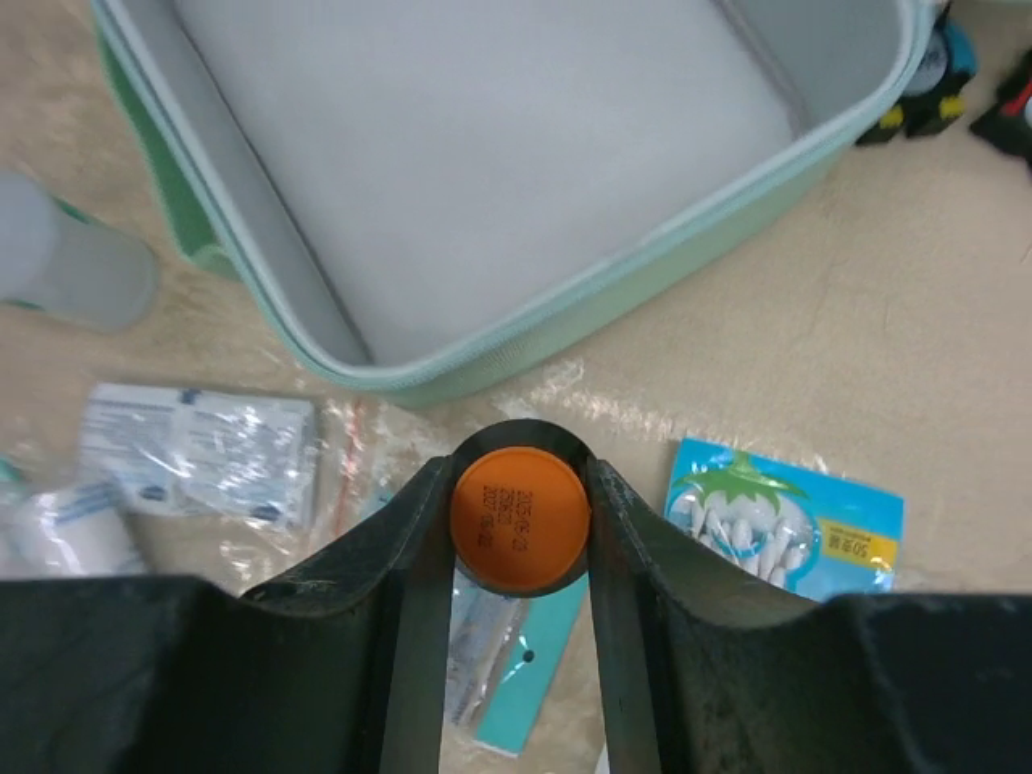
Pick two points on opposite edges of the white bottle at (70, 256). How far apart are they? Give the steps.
Real span ≈ 3.8 cm
Edge pixels: (53, 314), (82, 217)
Span in pixels = √((82 - 53)² + (314 - 217)²) = 101 px
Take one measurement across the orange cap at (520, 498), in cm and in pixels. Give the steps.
Real span ≈ 2.9 cm
Edge pixels: (520, 447), (520, 592)
Span in pixels = 592 - 447 = 145 px
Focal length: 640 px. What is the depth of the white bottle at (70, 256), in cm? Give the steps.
Depth = focal length · real span / span in pixels = 640 · 3.8 / 101 = 24.1 cm
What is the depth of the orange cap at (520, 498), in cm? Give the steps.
Depth = focal length · real span / span in pixels = 640 · 2.9 / 145 = 12.8 cm
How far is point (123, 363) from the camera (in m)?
0.273
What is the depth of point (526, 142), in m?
0.268
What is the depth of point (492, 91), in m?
0.271
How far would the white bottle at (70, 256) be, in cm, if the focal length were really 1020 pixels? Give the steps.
Depth = focal length · real span / span in pixels = 1020 · 3.8 / 101 = 38.4 cm
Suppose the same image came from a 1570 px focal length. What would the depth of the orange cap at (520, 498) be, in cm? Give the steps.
Depth = focal length · real span / span in pixels = 1570 · 2.9 / 145 = 31.4 cm
